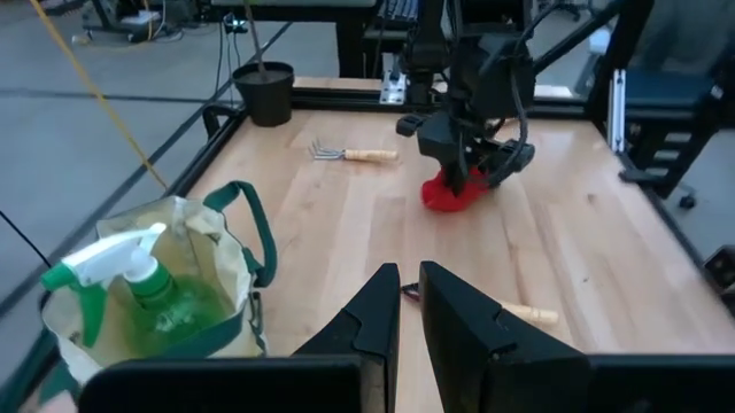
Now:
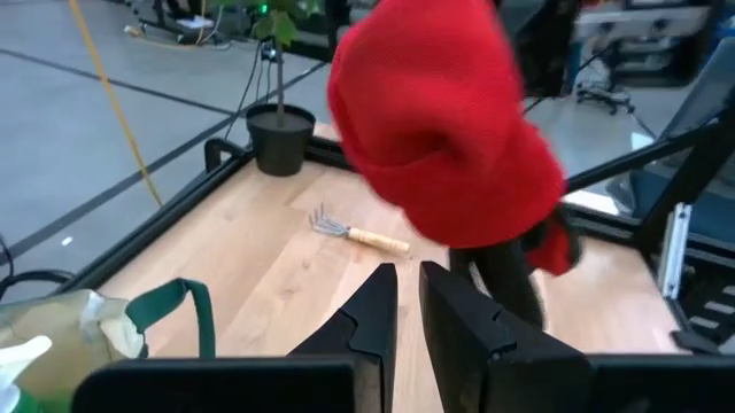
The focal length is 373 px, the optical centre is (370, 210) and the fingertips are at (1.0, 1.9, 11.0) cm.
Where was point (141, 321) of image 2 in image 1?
[216, 208]
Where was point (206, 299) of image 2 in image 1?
[255, 198]
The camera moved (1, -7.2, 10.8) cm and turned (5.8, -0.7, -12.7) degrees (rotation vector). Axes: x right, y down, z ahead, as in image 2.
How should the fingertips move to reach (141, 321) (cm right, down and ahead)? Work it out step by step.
Same point in image 1: (216, 208)
Lens distortion: small
Corrected for the turn = (216, 208) rotated by (-5.8, 0.7, 12.7) degrees = (221, 212)
Disparity in y = 212 - 321 = -109 px
Pixels from centre = 212 - 210 = 2 px
Depth = (focal length * move down - pixels from centre * move ahead) / disparity = (373 * (-7.2) - 2 * 10.8) / (-109) = (-2685.6 - 21.6) / (-109) = -2707.2 / (-109) = 24.8 cm
Right of the camera ~ -15.4 cm
Down from the camera ~ 7.6 cm
From the fingertips = (right, down, depth) - fingertips = (-15.4, 7.6, 24.8) - (1.0, 1.9, 11.0) = (-16.4, 5.7, 13.8) cm
Would the fingertips close on that exact spot? no
